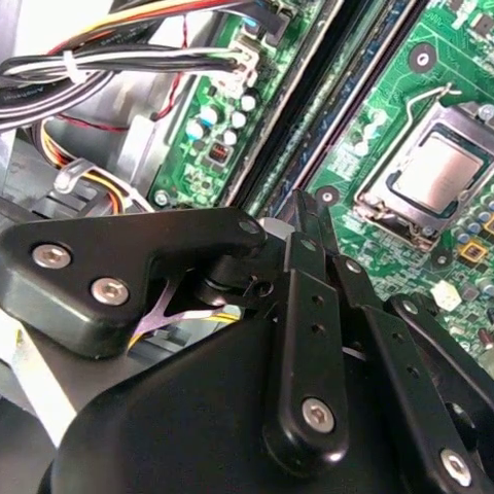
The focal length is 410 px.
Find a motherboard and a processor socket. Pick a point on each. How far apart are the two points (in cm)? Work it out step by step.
Motherboard: pixel (458, 182), depth ≈ 19.6 cm
Processor socket: pixel (424, 180), depth ≈ 19.7 cm
Offset across the image ≈ 1.6 cm
Depth offset = 19.7 - 19.6 = 0.1 cm
Distance = sqrt(offset across the image^2 + depth offset^2) = sqrt(1.6^2 + 0.1^2) = 1.6 cm
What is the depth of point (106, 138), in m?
0.21
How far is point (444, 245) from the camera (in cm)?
22.1
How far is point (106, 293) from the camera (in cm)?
7.3
